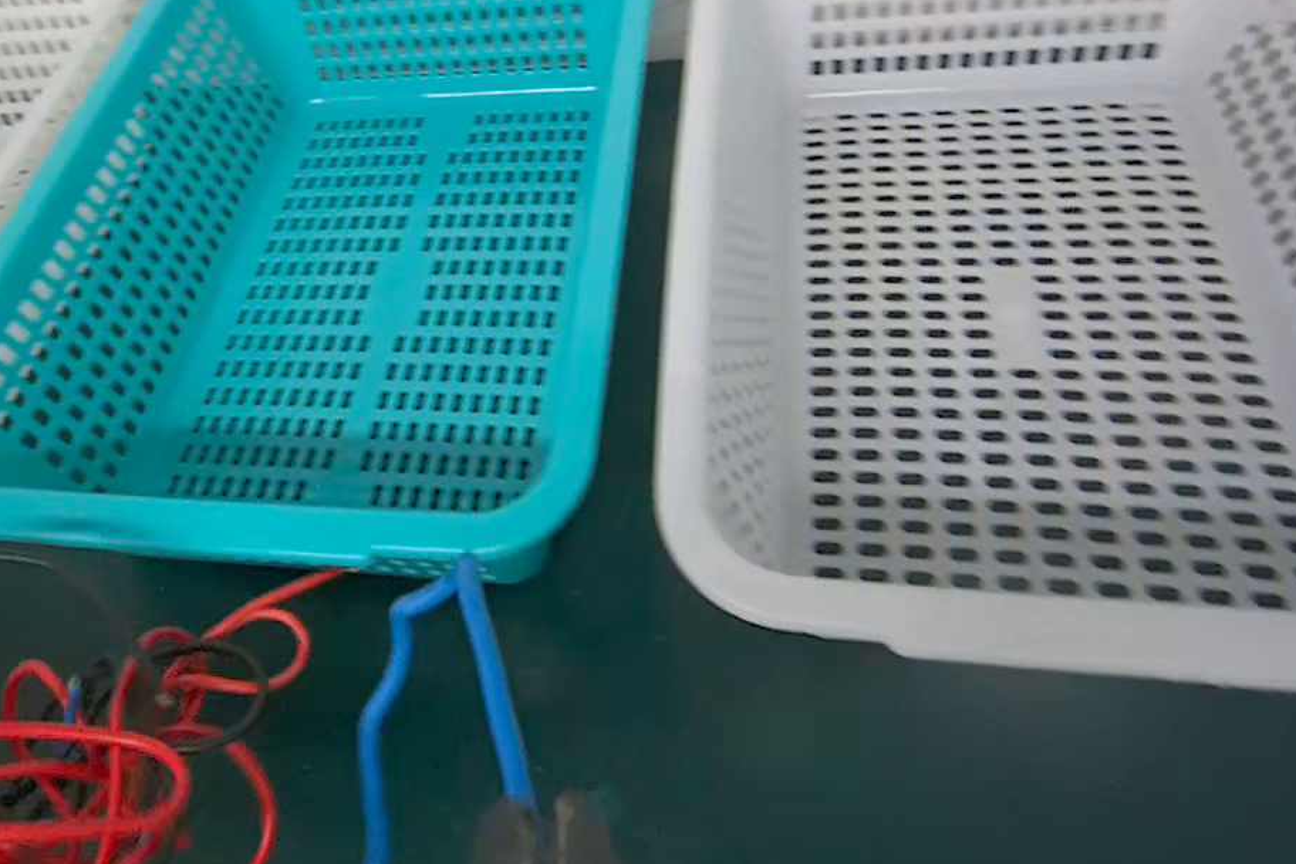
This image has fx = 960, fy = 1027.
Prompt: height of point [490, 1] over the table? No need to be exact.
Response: 56 mm.

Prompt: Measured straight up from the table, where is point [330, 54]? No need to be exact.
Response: 33 mm.

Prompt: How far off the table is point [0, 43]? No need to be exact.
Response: 67 mm.

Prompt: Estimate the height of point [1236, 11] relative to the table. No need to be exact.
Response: 47 mm.

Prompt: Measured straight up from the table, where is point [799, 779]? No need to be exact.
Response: 0 mm.

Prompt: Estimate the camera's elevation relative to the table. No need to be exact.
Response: 349 mm.

